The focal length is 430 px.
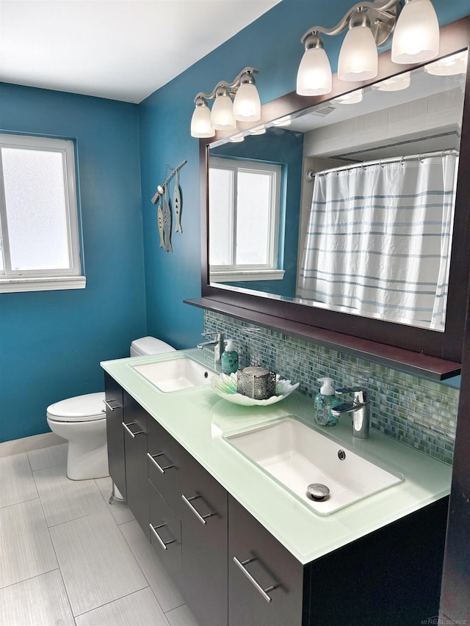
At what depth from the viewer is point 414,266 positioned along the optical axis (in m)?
1.21

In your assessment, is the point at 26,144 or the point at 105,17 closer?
the point at 105,17

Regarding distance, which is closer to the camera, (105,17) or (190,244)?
(105,17)

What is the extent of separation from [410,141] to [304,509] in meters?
1.02

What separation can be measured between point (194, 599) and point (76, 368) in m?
2.00

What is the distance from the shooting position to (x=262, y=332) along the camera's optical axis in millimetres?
1961

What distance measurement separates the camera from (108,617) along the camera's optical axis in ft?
5.57

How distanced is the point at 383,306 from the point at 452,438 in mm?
415

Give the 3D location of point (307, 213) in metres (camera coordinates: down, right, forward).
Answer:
(-0.36, 0.27, 1.59)

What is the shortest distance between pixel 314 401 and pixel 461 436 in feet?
3.52

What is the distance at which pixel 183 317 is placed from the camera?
271cm

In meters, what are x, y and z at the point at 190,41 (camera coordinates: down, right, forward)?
(-1.27, -0.21, 2.03)

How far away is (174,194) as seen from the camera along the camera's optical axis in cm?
262

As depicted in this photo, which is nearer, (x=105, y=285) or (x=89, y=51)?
(x=89, y=51)

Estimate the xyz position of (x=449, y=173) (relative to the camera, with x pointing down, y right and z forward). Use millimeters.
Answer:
(-358, 552, 1112)

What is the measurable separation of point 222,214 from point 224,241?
0.13 m

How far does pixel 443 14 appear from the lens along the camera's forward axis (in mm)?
1128

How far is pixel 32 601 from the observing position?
1.78m

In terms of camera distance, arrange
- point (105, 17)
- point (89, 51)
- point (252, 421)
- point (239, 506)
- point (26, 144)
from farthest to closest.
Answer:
1. point (26, 144)
2. point (89, 51)
3. point (105, 17)
4. point (252, 421)
5. point (239, 506)

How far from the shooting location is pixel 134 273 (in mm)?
3209

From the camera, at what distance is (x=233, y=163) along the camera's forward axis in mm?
2002

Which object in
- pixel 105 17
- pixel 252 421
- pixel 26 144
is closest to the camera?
pixel 252 421

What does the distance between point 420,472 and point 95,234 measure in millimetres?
2553
